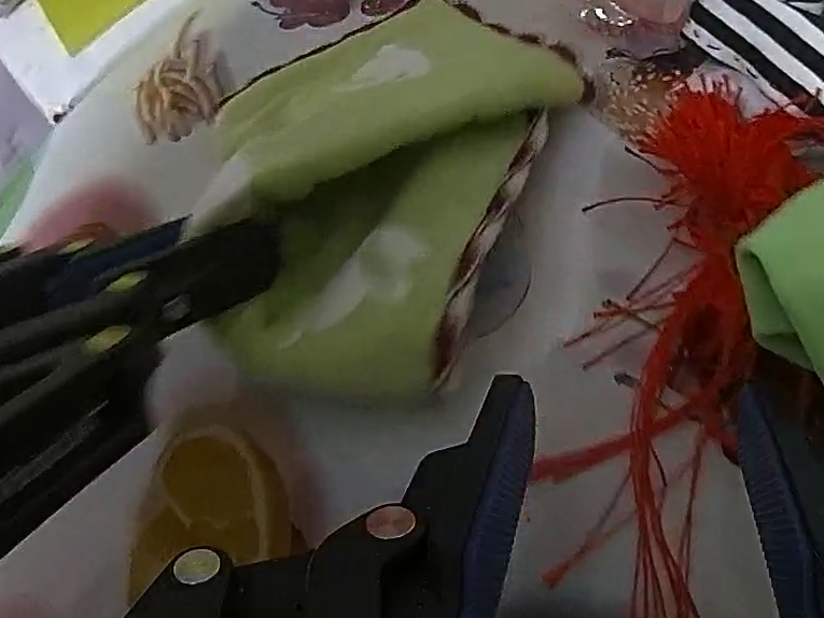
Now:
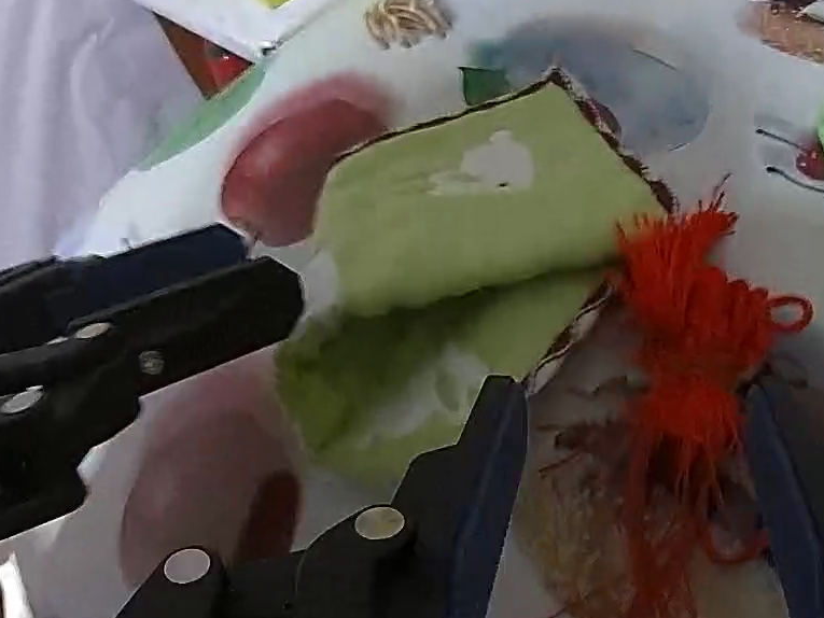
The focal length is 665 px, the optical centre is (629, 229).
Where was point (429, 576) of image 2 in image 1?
on the gripper
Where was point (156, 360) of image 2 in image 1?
on the gripper
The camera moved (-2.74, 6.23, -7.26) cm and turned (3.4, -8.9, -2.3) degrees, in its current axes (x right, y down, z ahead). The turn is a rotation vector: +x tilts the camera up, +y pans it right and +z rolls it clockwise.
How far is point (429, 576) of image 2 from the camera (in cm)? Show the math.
In image 1: it moves with the camera, so can't triangulate
Estimated depth ~ 7.0 cm
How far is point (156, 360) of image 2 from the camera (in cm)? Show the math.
In image 1: it moves with the camera, so can't triangulate
Estimated depth ~ 10.0 cm
